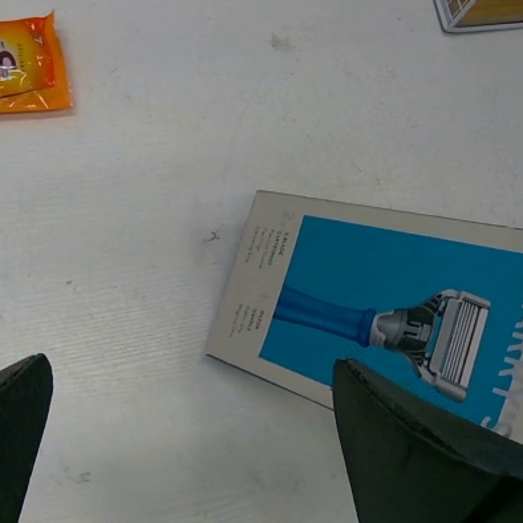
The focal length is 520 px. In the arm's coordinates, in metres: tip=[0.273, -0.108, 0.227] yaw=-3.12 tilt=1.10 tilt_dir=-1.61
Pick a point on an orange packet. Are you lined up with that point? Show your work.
Orange packet: pixel (3, 67)
Where the gripper would land if lowered straight down: (165, 395)
Offset right in the picture ≈ -0.121 m
Offset up in the picture ≈ 0.221 m
Picture right, in the arm's axes = (cos(yaw), sin(yaw)) = (cos(-3.12), sin(-3.12)) = (-1.000, -0.022)
Picture up, in the arm's axes = (-sin(yaw), cos(yaw)) = (0.022, -1.000)
Move = offset right × picture right + offset up × picture up = -0.121 × (-1.000, -0.022) + 0.221 × (0.022, -1.000) = (0.126, -0.218) m
Goal = tip + move = (0.273, -0.108) + (0.126, -0.218) = (0.399, -0.326) m
Length of the move = √(0.126² + (-0.218)²) = 0.252 m
Lined up (within 0.02 m)? 0.252 ≥ 0.02, so no
